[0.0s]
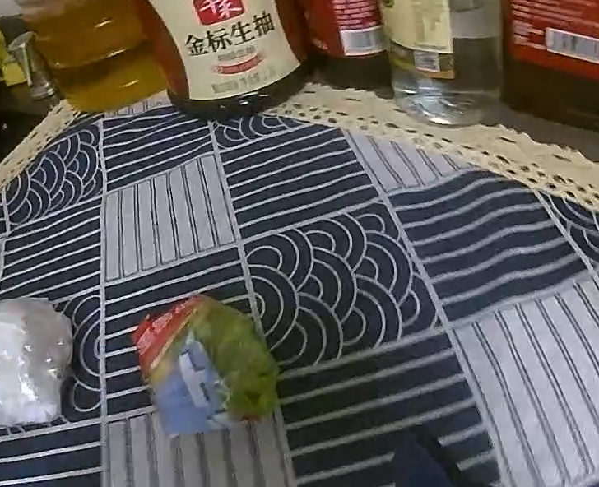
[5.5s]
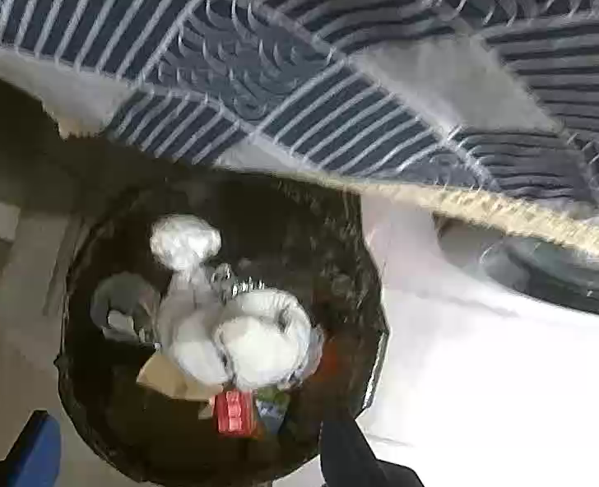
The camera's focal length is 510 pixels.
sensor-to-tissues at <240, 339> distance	34.5 cm
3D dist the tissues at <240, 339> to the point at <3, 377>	83.9 cm
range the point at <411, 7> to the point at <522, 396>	81.0 cm
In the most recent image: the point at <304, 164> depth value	30.1 cm
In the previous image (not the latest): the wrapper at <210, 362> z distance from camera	17.7 cm
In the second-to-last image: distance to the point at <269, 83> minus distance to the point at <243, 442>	11.8 cm
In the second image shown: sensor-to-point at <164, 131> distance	28.4 cm
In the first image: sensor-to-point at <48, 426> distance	19.4 cm
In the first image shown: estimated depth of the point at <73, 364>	21.4 cm
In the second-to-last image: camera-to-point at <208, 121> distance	31.8 cm
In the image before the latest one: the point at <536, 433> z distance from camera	15.8 cm
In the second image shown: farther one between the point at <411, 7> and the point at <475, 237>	The point at <475, 237>
